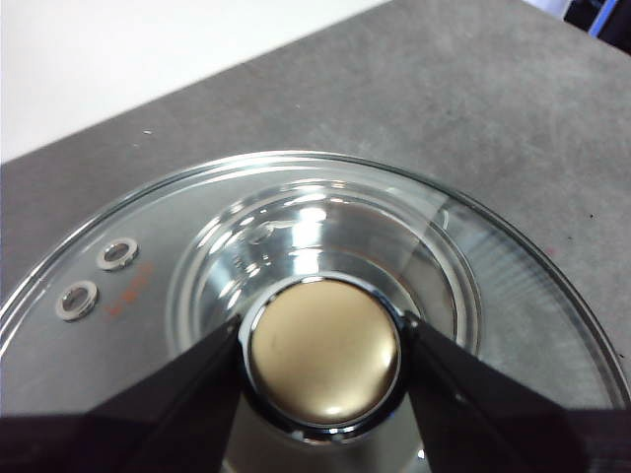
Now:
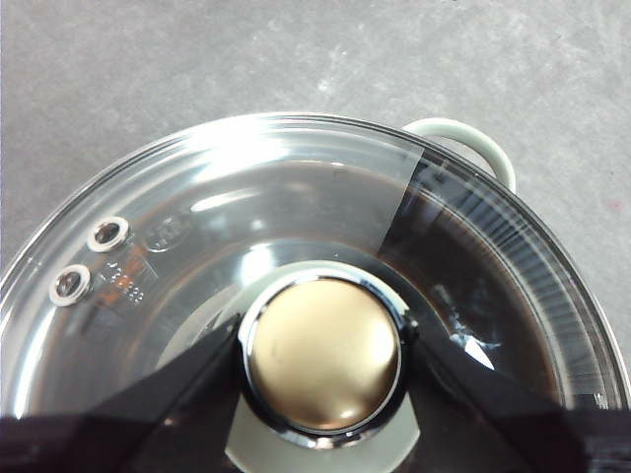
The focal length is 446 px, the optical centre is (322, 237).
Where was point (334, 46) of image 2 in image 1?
[362, 140]
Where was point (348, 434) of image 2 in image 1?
moved
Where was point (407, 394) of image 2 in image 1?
moved
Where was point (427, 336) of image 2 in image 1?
on the gripper
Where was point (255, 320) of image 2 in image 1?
moved
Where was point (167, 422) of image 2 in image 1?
on the gripper
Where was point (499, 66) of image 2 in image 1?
[475, 157]
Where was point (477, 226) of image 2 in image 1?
[426, 235]
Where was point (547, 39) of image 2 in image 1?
[512, 141]
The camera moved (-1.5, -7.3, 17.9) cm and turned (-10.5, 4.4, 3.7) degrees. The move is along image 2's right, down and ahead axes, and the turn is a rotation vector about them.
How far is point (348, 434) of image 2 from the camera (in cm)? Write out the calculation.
Same point in image 1: it moved, so can't triangulate
Depth by eye ~ 10.8 cm
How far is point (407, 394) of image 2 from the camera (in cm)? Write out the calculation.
Same point in image 1: it moved, so can't triangulate
Depth by eye ~ 13.1 cm
